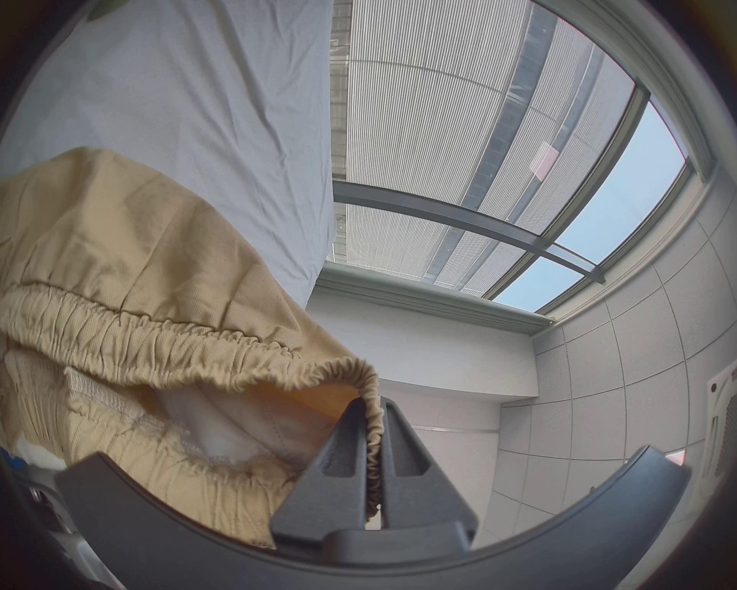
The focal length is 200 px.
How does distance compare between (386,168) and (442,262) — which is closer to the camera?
(386,168)

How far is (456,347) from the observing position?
6.661ft

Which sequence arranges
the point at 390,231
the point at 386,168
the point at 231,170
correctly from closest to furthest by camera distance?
the point at 231,170 < the point at 386,168 < the point at 390,231

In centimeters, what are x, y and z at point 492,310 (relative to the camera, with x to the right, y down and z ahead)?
(130.7, 16.1, 188.1)

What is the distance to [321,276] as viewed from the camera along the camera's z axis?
1.88 m

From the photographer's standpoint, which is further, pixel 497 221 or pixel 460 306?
pixel 460 306

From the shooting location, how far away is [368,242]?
1634 mm

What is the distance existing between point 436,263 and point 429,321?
0.73 meters

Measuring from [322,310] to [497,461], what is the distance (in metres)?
3.33

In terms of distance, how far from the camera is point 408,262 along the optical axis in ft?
5.72

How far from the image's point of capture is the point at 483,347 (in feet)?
6.74

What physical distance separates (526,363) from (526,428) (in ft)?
2.99

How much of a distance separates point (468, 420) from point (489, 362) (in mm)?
1086

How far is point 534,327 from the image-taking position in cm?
199.2

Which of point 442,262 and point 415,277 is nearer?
point 442,262

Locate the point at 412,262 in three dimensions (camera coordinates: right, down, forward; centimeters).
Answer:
(39.7, -29.4, 172.4)

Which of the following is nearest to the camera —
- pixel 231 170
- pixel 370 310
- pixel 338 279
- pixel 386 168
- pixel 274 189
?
pixel 231 170

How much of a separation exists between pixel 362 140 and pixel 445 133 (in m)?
0.49

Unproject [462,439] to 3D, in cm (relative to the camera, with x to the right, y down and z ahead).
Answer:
(131.4, 199.7, 224.2)

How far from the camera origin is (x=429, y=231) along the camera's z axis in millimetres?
1408

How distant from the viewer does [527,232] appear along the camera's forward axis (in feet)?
4.14

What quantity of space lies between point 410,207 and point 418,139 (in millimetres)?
422

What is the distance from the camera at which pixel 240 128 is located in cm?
33.6
